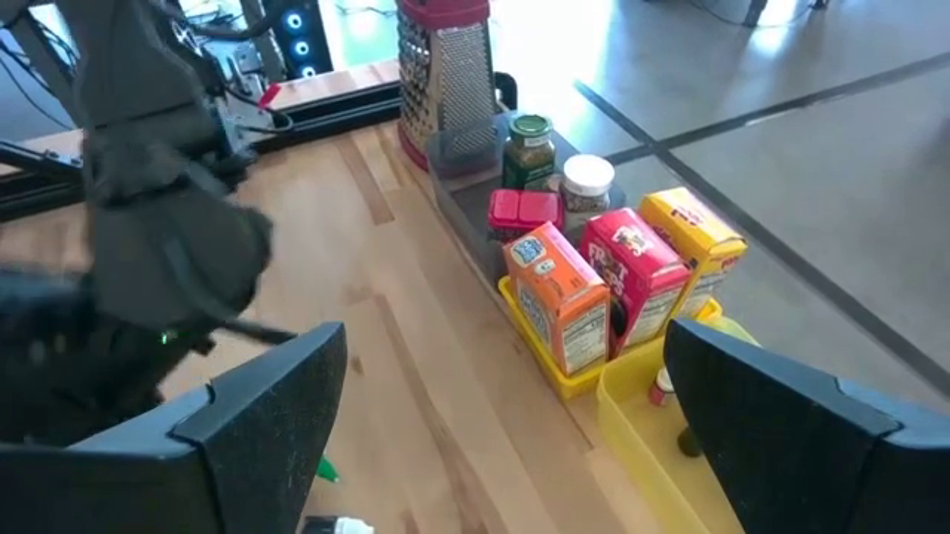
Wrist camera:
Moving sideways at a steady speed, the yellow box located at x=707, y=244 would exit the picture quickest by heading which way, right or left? Right
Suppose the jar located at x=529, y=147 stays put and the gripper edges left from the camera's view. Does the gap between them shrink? No
